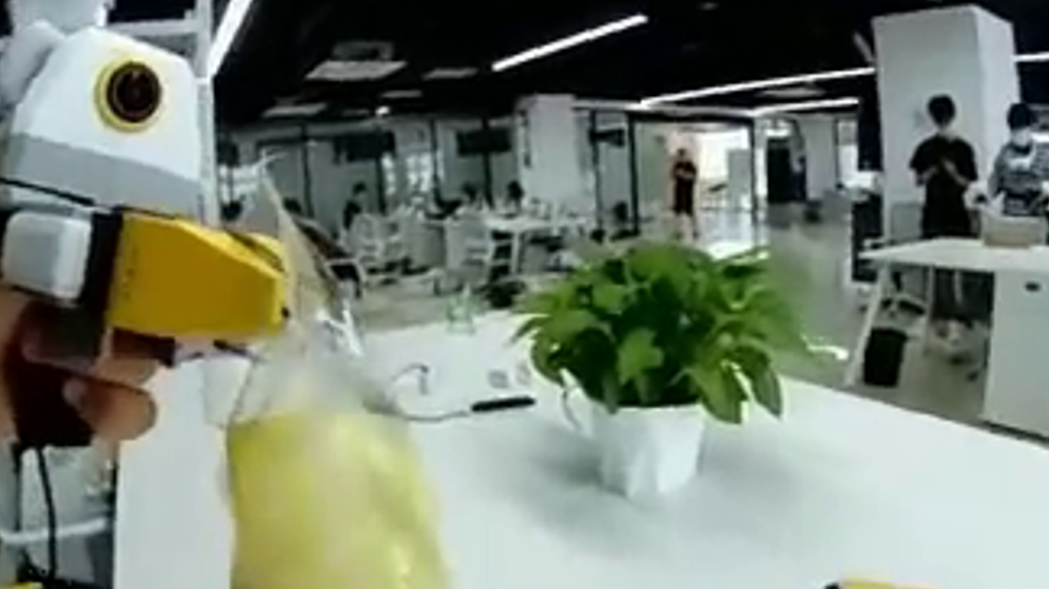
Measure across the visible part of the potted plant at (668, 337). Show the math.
Real size ≈ 23.0 cm
Edges: (617, 252), (717, 419)
Apparent size = √((717 − 617)² + (419 − 252)²) = 195 px
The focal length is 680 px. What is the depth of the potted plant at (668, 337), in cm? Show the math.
Depth = focal length × real size ÷ apparent size = 680 × 23.0 ÷ 195 = 80.2 cm
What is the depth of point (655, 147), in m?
5.569
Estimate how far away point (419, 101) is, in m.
5.889
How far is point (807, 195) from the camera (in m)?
5.374
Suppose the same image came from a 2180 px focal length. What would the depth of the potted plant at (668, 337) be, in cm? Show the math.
Depth = focal length × real size ÷ apparent size = 2180 × 23.0 ÷ 195 = 257.1 cm
